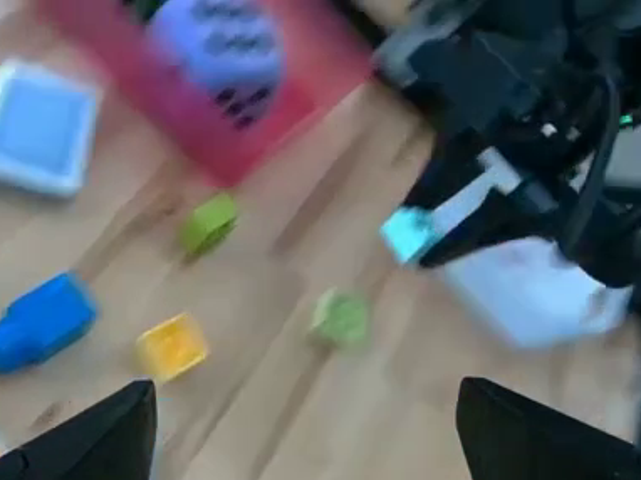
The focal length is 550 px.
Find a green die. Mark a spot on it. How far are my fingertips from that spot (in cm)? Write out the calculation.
Where the fingertips would meet: at (311, 400), depth: about 11.0 cm
Green die: at (210, 224), depth: about 37.3 cm
Ahead = object depth - fingertip depth = 37.3 - 11.0 = 26.3 cm
Right of the fingertips: about -4.5 cm
Down from the fingertips: about -7.5 cm
Distance = sqrt(ahead^2 + right^2 + down^2) = sqrt(26.3^2 + (-4.5)^2 + (-7.5)^2) = 27.7 cm
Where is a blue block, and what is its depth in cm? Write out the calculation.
Pixel: (49, 318)
Opposite edges: (19, 299), (53, 353)
Size in the image = sqrt((53 - 19)^2 + (353 - 299)^2) = 64 px
Physical size: about 3.5 cm
Distance = focal length * physical size / size in the image = 550 * 3.5 / 64 = 30.1 cm
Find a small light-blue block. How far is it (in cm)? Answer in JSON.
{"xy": [408, 232], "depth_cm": 35.6}
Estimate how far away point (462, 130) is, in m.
0.327
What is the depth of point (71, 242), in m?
0.357
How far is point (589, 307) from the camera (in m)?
0.504
